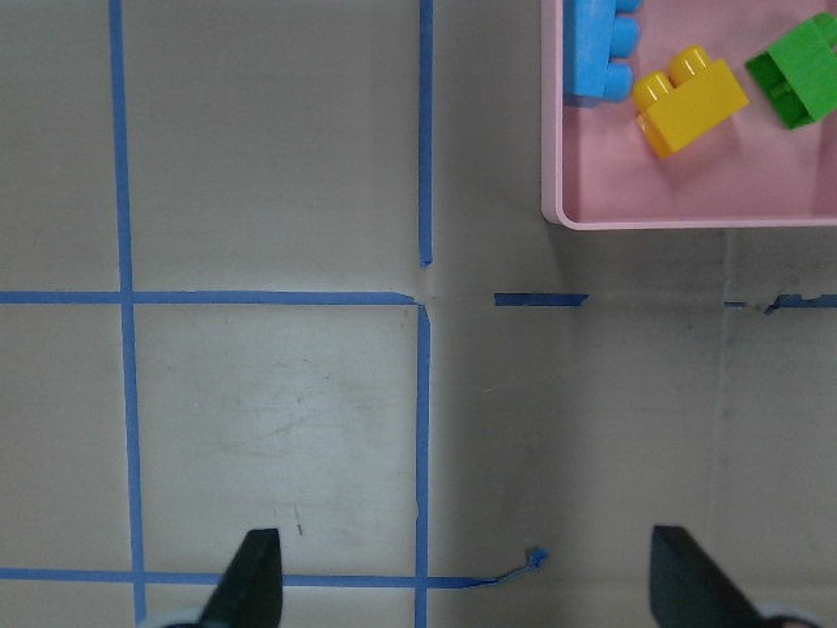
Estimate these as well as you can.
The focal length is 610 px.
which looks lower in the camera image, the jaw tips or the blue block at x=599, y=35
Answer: In the camera image, the jaw tips appear lower than the blue block at x=599, y=35.
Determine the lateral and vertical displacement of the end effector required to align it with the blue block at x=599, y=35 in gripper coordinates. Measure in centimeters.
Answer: The alignment correction needed for the blue block at x=599, y=35 in the end effector's frame is 11.0 centimeters to the right and 22.3 centimeters up.
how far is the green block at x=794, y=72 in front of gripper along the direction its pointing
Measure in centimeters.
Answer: 29.0 centimeters from the fingertips.
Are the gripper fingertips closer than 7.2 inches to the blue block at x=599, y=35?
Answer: no
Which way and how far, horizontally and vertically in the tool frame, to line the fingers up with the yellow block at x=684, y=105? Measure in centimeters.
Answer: Shift 17.2 centimeters to the right and 17.6 centimeters up.
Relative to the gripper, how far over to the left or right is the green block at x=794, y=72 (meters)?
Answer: 0.247 meters to the right.
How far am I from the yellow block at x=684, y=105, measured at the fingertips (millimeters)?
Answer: 382 millimeters from the fingertips.
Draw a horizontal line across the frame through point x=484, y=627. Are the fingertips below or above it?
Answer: In the frame, the fingertips are above point x=484, y=627.
